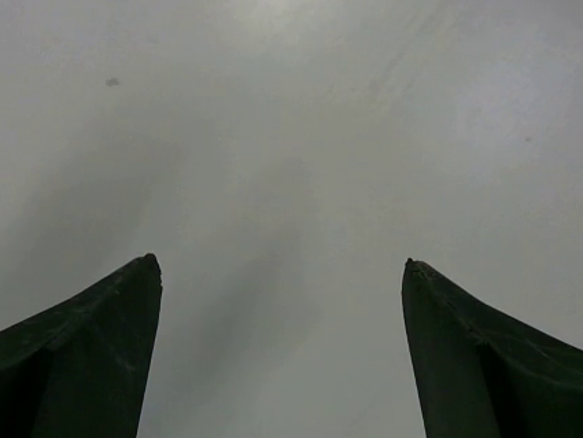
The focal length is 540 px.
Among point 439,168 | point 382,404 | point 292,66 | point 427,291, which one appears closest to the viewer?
point 427,291

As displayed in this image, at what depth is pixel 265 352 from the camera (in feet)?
0.959

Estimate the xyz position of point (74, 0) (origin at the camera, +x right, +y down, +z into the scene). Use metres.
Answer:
(-0.095, -0.096, 0.236)

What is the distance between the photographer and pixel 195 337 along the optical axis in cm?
28.5

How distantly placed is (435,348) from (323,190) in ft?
0.547

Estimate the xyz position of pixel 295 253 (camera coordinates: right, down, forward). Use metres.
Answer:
(0.002, 0.018, 0.280)

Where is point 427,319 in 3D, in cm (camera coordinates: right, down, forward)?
(3.0, 2.2, 11.9)

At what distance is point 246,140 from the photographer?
0.858ft

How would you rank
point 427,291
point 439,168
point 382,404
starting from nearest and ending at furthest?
point 427,291 → point 439,168 → point 382,404

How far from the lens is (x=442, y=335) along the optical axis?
0.107 metres

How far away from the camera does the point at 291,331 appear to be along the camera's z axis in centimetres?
29.1

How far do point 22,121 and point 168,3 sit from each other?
85 millimetres

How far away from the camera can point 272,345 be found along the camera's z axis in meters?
0.292

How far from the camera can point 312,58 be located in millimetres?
255

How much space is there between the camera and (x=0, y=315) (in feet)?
0.883

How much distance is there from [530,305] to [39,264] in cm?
26.3

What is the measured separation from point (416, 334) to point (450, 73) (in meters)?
0.175

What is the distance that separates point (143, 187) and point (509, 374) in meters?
0.217

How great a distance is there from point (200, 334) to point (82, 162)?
0.344ft

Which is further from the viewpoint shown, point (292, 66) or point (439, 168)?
point (439, 168)

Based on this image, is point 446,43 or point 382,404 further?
point 382,404

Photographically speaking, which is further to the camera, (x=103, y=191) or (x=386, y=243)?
(x=386, y=243)

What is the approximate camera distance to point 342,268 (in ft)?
0.937
